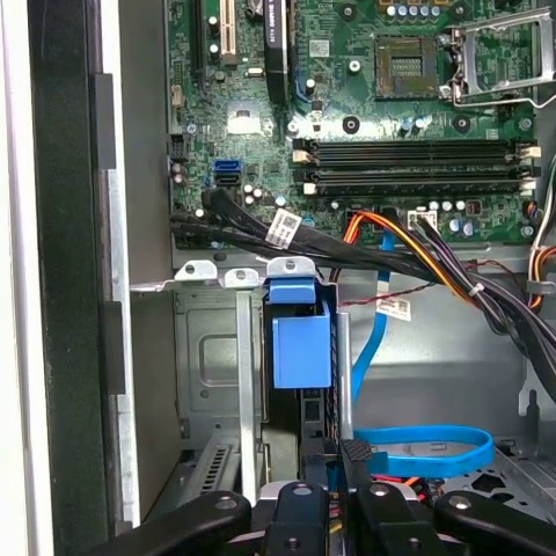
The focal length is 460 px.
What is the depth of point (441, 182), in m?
0.296
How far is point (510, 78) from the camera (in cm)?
30.6
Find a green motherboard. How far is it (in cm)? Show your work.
Pixel: (368, 68)
Edge pixels: (169, 121), (533, 121)
Apparent size = 533 - 169 = 364 px
Actual size ≈ 24.3 cm
Depth = focal length · actual size / apparent size = 460 · 24.3 / 364 = 30.7 cm
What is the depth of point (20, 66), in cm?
31.8
